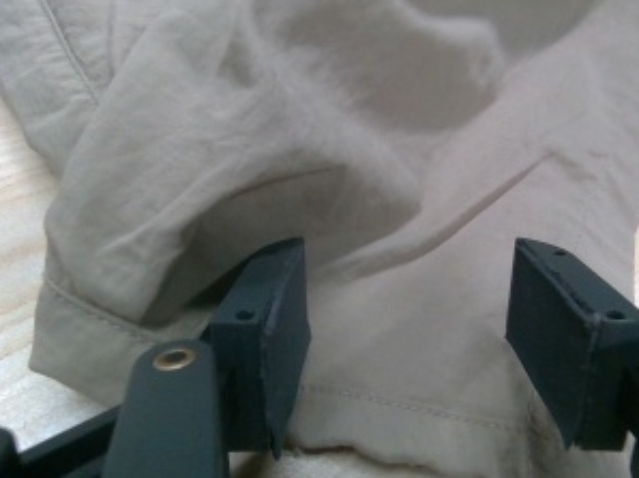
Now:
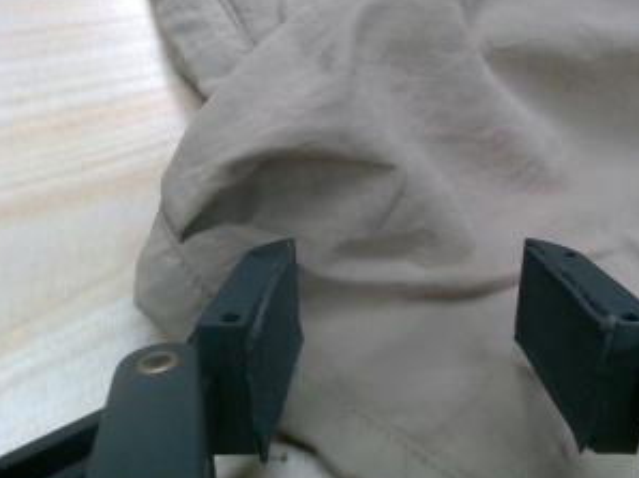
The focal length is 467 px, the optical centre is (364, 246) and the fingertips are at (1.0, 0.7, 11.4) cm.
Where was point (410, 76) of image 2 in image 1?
[231, 89]
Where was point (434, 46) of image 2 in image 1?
[275, 76]
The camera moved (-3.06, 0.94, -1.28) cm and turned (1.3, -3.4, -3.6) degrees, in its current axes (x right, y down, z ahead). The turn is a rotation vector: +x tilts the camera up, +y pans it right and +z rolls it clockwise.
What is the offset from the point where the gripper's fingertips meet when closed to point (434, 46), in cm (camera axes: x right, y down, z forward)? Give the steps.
In image 1: (275, 76)
Lens distortion: small
With the camera's turn undone = (275, 76) rotated by (-1.3, 3.4, 3.6) degrees = (314, 85)
Shift in x = 314 - 434 = -120 px
Pixels from centre = 314 - 364 = -50 px
Depth = (focal length * move right - pixels from centre * move ahead) / shift = (467 * (-3.06) - (-50) * (-1.28)) / (-120) = (-1429.02 - 64) / (-120) = -1493.02 / (-120) = 12.4 cm
Right of the camera = (x - centre x) * depth / focal length = (434 - 364) * 12.4 / 467 = 1.9 cm
Down from the camera = (y - centre y) * depth / focal length = (46 - 246) * 12.4 / 467 = -5.3 cm
From the fingertips = (right, down, depth) - fingertips = (1.9, -5.3, 12.4) - (1.0, 0.7, 11.4) = (0.9, -6.0, 1.0) cm
Between the fingers? no
